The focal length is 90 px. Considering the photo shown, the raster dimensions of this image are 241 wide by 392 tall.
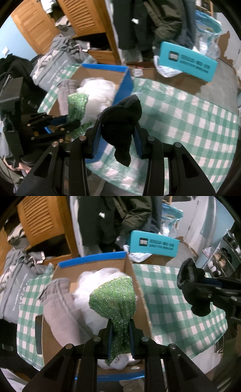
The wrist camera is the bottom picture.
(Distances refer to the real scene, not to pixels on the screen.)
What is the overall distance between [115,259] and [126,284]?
0.579 feet

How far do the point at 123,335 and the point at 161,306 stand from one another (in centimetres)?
23.5

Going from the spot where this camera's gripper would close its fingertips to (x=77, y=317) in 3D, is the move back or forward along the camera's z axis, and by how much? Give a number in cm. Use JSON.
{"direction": "forward", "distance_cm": 4.8}

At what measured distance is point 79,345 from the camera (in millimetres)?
72

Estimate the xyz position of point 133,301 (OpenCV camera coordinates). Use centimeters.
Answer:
(1.7, 0.4, 11.5)

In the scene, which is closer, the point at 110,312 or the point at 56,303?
the point at 110,312

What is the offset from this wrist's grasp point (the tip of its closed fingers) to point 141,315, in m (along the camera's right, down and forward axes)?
(0.044, 0.003, 0.057)

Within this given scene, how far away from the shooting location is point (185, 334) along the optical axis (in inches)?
9.86

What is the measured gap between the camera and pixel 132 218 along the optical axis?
349 millimetres

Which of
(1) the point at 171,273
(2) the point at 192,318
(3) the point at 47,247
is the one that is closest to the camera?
(2) the point at 192,318

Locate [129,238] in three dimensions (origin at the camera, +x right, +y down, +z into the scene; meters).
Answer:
(0.053, -0.339, 0.453)

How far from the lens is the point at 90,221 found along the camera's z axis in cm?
35.6

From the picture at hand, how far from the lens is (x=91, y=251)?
659mm

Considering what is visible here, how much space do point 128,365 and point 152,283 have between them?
0.28 m

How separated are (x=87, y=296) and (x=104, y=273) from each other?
6.5 centimetres

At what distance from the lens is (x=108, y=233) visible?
0.44m

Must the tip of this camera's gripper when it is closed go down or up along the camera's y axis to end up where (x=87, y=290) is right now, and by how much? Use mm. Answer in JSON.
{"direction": "up", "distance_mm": 49}

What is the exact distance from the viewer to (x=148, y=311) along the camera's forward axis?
0.894 ft

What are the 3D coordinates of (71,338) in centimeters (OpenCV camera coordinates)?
(-10.6, 8.9, 16.7)

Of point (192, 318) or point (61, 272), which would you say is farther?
point (192, 318)

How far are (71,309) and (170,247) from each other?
0.63m

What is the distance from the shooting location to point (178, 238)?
128.2 centimetres

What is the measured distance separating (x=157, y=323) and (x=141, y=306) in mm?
125

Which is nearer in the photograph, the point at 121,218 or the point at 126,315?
the point at 126,315

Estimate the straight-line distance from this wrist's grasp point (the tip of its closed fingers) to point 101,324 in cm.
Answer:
5.5

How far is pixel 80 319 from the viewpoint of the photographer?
0.18m

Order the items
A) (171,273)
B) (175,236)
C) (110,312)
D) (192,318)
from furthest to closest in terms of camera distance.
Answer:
(175,236) > (171,273) > (192,318) > (110,312)
